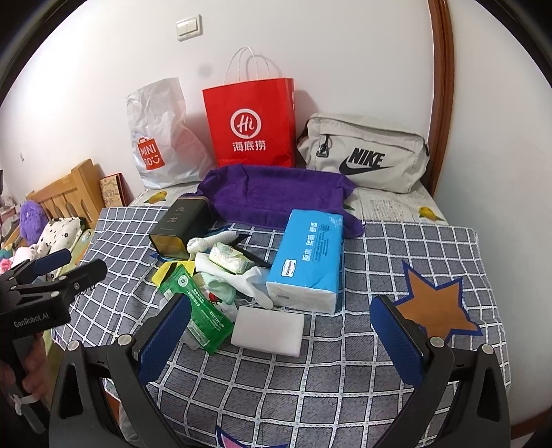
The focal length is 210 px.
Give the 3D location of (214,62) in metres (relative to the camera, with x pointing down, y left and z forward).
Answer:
(-0.538, 0.207, 0.477)

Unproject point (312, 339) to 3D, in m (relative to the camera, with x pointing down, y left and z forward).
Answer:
(0.132, -0.040, 0.242)

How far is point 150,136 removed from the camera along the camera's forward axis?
1.473ft

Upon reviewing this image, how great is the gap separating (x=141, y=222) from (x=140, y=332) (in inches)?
18.94

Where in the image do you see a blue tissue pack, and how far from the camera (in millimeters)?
[307, 258], 270 millimeters

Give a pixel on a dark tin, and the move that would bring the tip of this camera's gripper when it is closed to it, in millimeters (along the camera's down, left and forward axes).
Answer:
[181,224], offset (-54, 173, 212)

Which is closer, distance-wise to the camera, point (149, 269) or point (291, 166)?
point (149, 269)

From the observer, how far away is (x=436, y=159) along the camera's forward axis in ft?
1.823

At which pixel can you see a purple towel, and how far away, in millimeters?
[276, 193], 503 millimeters

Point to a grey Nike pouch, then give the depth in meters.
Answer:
(366,152), 0.471 meters

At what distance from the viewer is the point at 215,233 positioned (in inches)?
16.19

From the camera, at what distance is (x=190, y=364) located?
21.9 cm

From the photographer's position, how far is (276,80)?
41.7cm

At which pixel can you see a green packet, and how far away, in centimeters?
[197, 310], 25.5 centimeters

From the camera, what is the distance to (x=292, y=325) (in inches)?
8.95

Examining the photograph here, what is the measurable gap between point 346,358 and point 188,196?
0.404 metres

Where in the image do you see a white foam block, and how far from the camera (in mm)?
(269, 331), 225 mm

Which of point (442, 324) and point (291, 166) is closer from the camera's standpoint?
point (442, 324)

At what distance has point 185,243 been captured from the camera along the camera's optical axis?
336 millimetres

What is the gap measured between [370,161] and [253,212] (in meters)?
0.320

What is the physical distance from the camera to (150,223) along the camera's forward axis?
17.26 inches

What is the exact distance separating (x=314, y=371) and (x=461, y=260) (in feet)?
1.162

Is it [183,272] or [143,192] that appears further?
[143,192]
